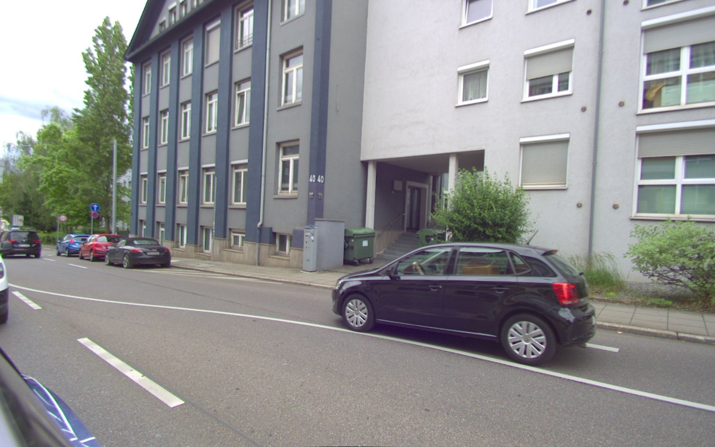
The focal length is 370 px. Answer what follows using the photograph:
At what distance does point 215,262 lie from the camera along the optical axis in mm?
18945

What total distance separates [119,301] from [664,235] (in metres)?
11.9

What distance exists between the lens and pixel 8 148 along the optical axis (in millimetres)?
47097

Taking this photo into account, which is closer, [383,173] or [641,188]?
[641,188]

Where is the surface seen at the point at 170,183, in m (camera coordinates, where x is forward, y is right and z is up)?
(22.65, -11.06, 2.30)

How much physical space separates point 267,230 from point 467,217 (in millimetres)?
9210

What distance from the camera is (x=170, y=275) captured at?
13.9 m

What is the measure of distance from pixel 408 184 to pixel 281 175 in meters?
6.63

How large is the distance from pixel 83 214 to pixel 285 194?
1362 inches

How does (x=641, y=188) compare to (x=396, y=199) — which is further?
(x=396, y=199)

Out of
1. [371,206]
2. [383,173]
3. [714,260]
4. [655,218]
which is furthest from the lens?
[383,173]

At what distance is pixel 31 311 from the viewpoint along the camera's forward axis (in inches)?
271

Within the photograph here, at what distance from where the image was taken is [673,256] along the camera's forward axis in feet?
24.1

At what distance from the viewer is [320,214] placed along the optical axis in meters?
14.4

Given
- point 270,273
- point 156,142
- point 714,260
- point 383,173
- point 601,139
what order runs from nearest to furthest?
point 714,260 < point 601,139 < point 270,273 < point 383,173 < point 156,142

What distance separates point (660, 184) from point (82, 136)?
42.6 metres

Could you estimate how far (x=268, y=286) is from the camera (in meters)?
11.3

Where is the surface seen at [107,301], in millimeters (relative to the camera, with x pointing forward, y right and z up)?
(7986, -5254, -1656)

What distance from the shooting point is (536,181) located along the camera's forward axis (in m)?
11.7

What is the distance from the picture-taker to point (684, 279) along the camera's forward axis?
25.1ft

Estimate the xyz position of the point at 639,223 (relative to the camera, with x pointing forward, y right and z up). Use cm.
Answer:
(881, 683, -2)

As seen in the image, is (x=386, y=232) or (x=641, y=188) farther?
(x=386, y=232)

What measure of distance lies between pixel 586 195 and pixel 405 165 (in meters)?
8.89
